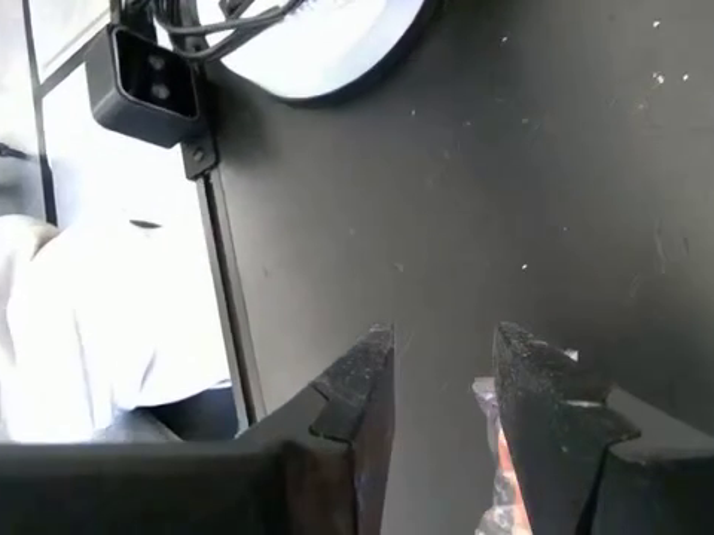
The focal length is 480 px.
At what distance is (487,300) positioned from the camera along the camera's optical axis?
181mm

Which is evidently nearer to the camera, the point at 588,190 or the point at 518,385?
the point at 518,385

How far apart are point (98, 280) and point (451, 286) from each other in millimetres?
421

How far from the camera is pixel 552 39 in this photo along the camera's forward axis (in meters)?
0.175

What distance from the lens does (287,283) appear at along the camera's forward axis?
0.236 meters

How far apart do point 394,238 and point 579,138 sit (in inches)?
3.23

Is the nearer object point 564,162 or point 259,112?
point 564,162

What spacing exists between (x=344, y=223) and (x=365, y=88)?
6.3 centimetres

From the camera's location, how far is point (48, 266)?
533 mm

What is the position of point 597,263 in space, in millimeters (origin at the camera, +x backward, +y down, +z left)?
(-160, -1, -83)

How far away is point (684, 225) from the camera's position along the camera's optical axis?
14.6 centimetres

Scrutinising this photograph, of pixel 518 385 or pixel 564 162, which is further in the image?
pixel 564 162

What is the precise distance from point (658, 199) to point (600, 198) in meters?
0.018

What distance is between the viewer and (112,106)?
0.235 m

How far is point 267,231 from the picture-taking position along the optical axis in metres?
0.247

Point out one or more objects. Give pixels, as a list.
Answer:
- pinkish candy (500, 452)

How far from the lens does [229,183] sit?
0.264 meters

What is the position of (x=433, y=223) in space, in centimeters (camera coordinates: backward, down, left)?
(-19.6, -1.8, -3.2)
